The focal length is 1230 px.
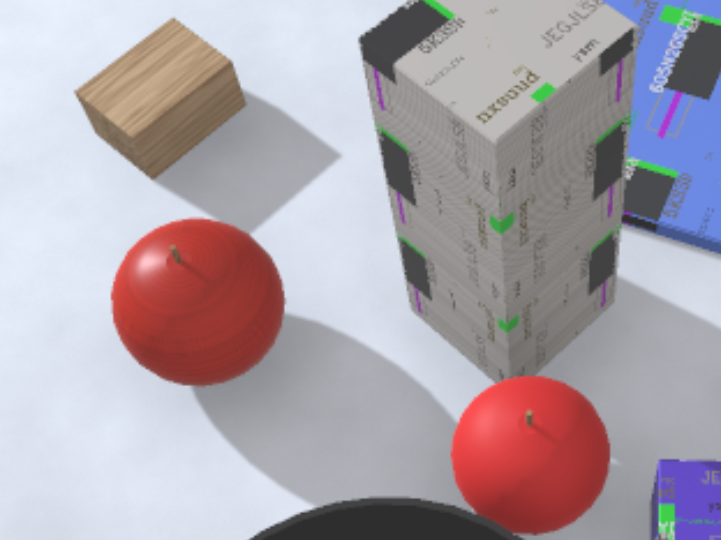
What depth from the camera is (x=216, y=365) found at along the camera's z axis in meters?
0.560

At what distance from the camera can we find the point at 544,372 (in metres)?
0.582

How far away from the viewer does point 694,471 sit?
1.620ft

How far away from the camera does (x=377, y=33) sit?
0.449 metres

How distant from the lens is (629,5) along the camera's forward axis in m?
0.685

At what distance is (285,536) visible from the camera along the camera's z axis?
46.2 centimetres

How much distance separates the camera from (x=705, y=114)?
0.639 metres

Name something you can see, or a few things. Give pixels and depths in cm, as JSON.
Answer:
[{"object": "box", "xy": [504, 153], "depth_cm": 42.6}]

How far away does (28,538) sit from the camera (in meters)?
0.572
